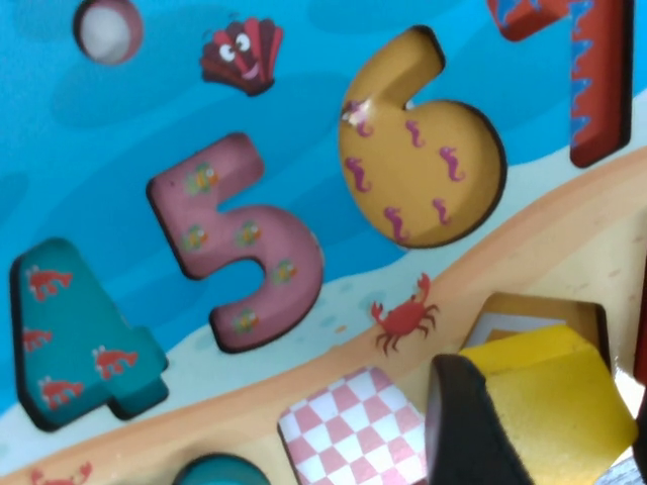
distance from the checkered square at x=350, y=428 to the spot at pixel x=143, y=340 is roughly 5 centimetres
The checkered square at x=350, y=428 appears at a camera distance of 13 centimetres.
The camera sees the spot at pixel x=612, y=45 at a depth of 12 centimetres.
From where the picture was taken, the spot at pixel x=31, y=356 is about 12 centimetres away.
The Euclidean distance from the spot at pixel x=475, y=450 to the spot at pixel x=525, y=316 measures 5 centimetres.
By my estimate, the spot at pixel x=525, y=316 is 13 centimetres from the camera.
